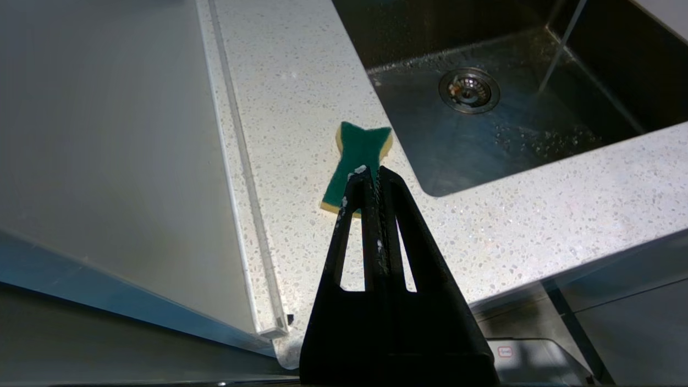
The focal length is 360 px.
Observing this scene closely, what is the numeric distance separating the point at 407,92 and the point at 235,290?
23.01 inches

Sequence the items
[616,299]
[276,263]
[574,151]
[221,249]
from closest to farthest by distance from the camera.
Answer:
[221,249]
[276,263]
[574,151]
[616,299]

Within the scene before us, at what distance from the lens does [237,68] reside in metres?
0.43

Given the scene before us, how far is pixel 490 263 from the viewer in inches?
12.21

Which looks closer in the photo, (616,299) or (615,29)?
(615,29)

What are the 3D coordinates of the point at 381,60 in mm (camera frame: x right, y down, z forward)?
(74, -268, 721)

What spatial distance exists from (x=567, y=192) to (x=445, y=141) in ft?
1.06

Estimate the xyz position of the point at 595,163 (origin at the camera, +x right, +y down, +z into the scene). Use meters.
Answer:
(0.253, -0.030, 0.359)

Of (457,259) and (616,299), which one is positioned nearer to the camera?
(457,259)

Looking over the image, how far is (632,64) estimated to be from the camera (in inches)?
24.72

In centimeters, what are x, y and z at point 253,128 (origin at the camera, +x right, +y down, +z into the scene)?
(-9.8, -7.0, 38.7)

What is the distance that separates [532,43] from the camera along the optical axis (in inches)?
29.80

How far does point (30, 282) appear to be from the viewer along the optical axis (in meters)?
0.09

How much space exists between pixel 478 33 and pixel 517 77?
0.12 metres

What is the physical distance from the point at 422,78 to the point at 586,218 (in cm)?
47.6

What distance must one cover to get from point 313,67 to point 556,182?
0.29 meters

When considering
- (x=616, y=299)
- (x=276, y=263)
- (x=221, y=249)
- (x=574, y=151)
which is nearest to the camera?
(x=221, y=249)

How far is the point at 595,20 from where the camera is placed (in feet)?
2.21

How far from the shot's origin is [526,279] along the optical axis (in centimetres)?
30.3

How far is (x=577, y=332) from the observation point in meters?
1.07

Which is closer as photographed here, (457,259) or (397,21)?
(457,259)

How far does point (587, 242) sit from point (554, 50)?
587 mm

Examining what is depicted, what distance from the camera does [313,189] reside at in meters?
0.35
